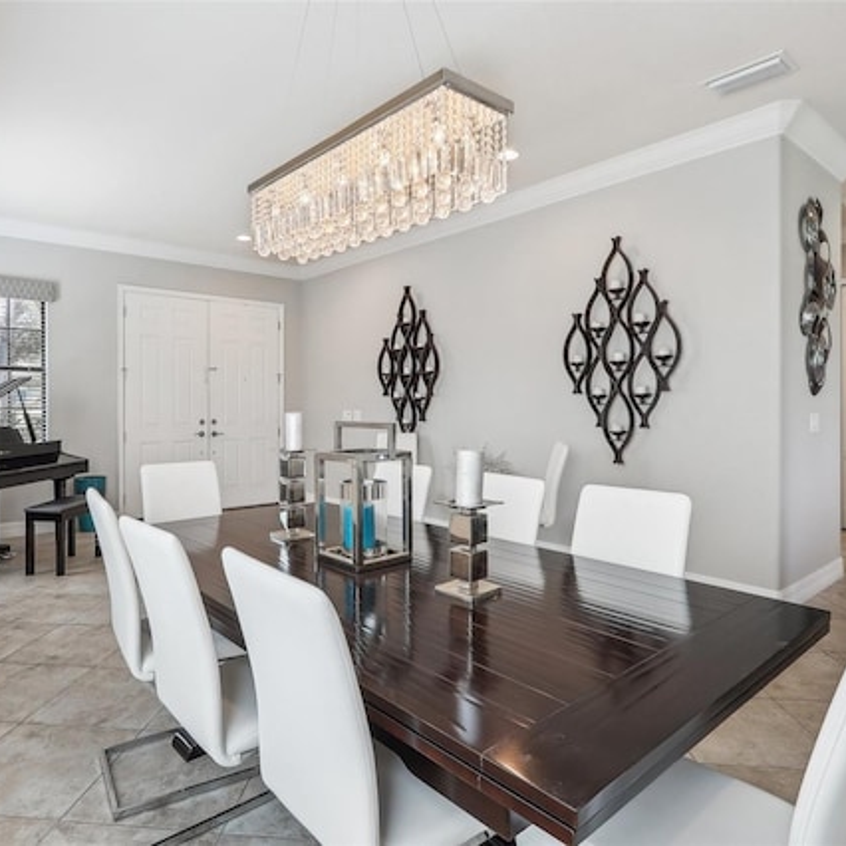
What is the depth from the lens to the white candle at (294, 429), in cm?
249.6
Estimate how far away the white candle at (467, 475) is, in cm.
171.8
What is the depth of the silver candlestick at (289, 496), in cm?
246.1
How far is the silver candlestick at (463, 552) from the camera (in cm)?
173.5
